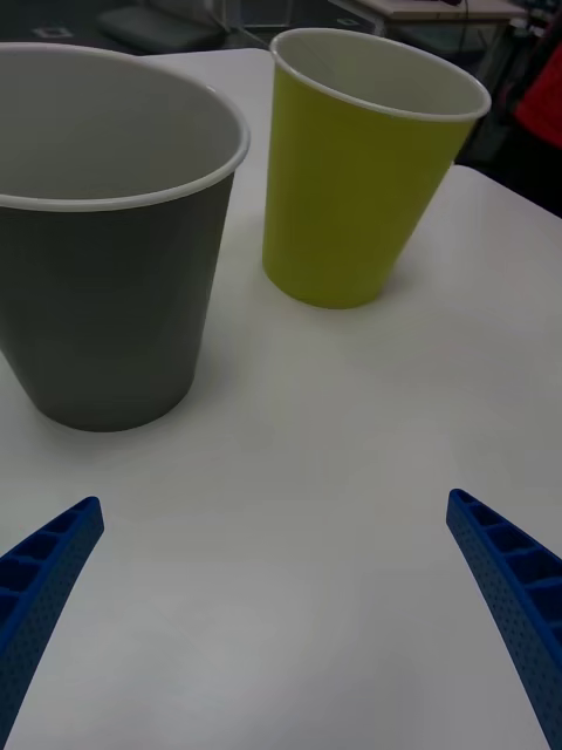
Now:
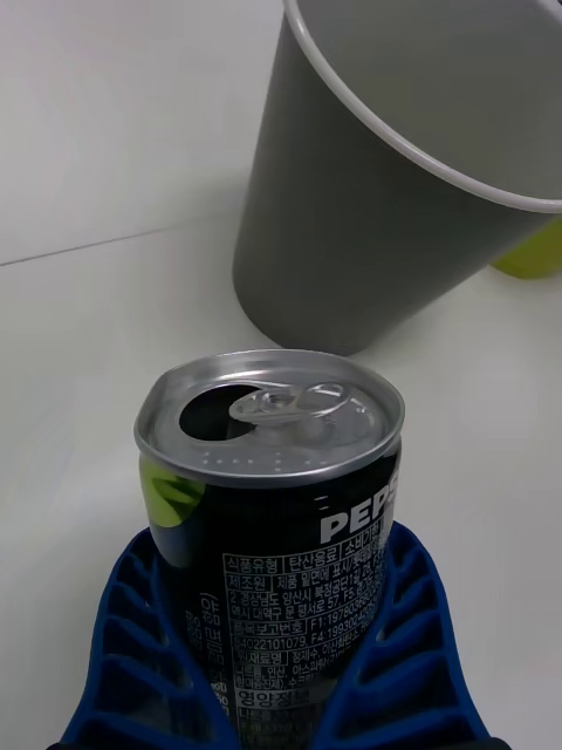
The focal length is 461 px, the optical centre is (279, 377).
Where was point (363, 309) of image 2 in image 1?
[105, 364]
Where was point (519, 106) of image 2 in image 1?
[200, 151]
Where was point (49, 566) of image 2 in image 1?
out of view
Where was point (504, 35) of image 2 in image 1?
[164, 104]
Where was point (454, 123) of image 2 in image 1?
[171, 184]
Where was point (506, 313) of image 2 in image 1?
[337, 339]
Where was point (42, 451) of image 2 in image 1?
out of view
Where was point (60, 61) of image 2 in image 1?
out of view
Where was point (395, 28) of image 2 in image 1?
[77, 126]
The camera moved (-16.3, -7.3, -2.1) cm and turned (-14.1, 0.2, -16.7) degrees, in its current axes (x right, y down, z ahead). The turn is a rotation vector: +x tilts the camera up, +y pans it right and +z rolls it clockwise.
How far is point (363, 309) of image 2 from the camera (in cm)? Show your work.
In image 1: (105, 364)
Lens distortion: small
Without the rotation = (105, 364) rotated by (14.1, -0.2, 16.7) degrees = (123, 195)
Shift in x = 123 − 363 = -240 px
Pixels from centre = 123 − 279 = -156 px
Depth = (focal length × move right − pixels from centre × move ahead) / shift = (461 × (-16.3) − (-156) × (-2.1)) / (-240) = (-7514.3 − 327.6) / (-240) = -7841.9 / (-240) = 32.7 cm
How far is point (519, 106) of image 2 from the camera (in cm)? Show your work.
In image 1: (200, 151)
Lens distortion: small
Without the rotation = (200, 151) rotated by (14.1, -0.2, 16.7) degrees = (283, -29)
Shift in x = 283 − 519 = -236 px
Pixels from centre = 283 − 279 = 4 px
Depth = (focal length × move right − pixels from centre × move ahead) / shift = (461 × (-16.3) − 4 × (-2.1)) / (-236) = (-7514.3 − (-8.4)) / (-236) = -7505.9 / (-236) = 31.8 cm
